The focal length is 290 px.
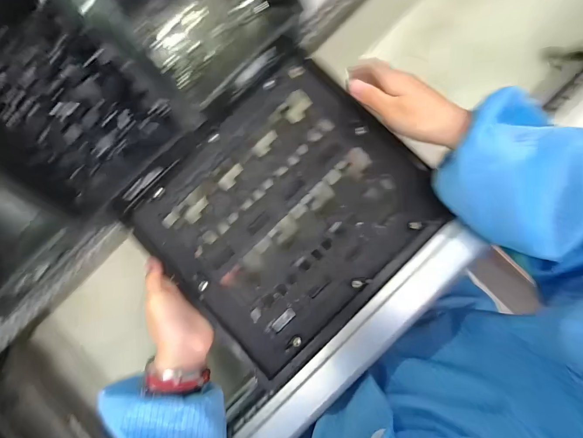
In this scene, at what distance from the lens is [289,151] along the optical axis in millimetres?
343

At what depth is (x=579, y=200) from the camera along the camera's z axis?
0.242 metres

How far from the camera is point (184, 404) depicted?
0.878 ft

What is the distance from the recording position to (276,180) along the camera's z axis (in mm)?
343

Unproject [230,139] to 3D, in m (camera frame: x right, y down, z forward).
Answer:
(-0.072, -0.094, 0.344)

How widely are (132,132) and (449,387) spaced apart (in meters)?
0.398

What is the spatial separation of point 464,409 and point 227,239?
273 mm

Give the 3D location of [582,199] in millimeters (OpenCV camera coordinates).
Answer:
(242, -16, 241)

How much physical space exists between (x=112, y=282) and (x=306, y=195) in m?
0.371

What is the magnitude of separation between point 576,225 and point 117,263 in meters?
0.584

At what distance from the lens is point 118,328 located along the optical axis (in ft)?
1.593

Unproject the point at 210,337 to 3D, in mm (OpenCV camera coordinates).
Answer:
(-87, 126, 310)

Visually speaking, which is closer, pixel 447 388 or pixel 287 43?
pixel 447 388

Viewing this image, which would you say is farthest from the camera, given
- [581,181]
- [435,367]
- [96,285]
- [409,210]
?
[96,285]

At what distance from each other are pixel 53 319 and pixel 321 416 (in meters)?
0.431

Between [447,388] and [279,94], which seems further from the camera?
[279,94]

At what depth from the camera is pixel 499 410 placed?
21.4 centimetres

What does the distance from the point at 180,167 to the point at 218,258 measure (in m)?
0.116

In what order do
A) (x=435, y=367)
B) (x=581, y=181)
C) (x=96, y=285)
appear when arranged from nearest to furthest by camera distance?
1. (x=581, y=181)
2. (x=435, y=367)
3. (x=96, y=285)

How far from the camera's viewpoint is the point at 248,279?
34.0 centimetres

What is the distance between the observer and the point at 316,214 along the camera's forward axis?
0.335 meters

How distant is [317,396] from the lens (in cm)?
32.6

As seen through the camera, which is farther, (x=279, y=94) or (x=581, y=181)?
(x=279, y=94)
